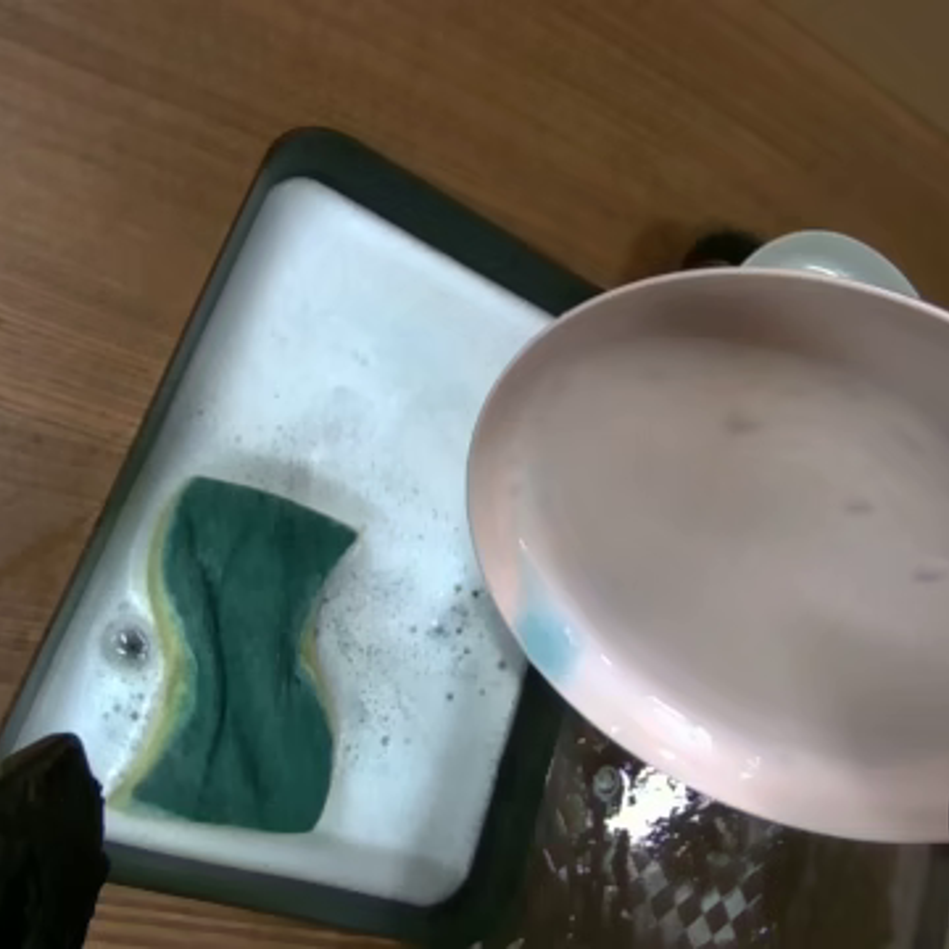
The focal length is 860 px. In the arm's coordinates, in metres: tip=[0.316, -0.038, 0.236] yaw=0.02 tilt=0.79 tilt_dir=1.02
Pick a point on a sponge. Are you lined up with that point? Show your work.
Sponge: pixel (246, 647)
Going straight down, the gripper lands at: (207, 679)
Error right in the image ≈ 0.012 m
Error up in the image ≈ 0.011 m
Image right, in the arm's axes = (cos(yaw), sin(yaw)) = (cos(0.02), sin(0.02)) = (1.000, 0.020)
Image up, in the arm's axes = (-sin(yaw), cos(yaw)) = (-0.020, 1.000)
Move = error right * image right + error up * image up = 0.012 * (1.000, 0.020) + 0.011 * (-0.020, 1.000) = (0.012, 0.011) m
Target = tip + move = (0.316, -0.038) + (0.012, 0.011) = (0.328, -0.027) m
Distance to move = sqrt(0.012^2 + 0.011^2) = 0.016 m
Lined up (within 0.02 m)? 0.016 < 0.02, so yes
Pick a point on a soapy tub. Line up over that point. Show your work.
Soapy tub: pixel (344, 315)
Going straight down, the gripper lands at: (207, 679)
Error right in the image ≈ 0.045 m
Error up in the image ≈ 0.145 m
Image right, in the arm's axes = (cos(yaw), sin(yaw)) = (cos(0.02), sin(0.02)) = (1.000, 0.020)
Image up, in the arm's axes = (-sin(yaw), cos(yaw)) = (-0.020, 1.000)
Move = error right * image right + error up * image up = 0.045 * (1.000, 0.020) + 0.145 * (-0.020, 1.000) = (0.042, 0.146) m
Target = tip + move = (0.316, -0.038) + (0.042, 0.146) = (0.358, 0.108) m
Distance to move = sqrt(0.042^2 + 0.146^2) = 0.152 m
Lined up before moving (within 0.02 m)? 0.152 >= 0.02, so no
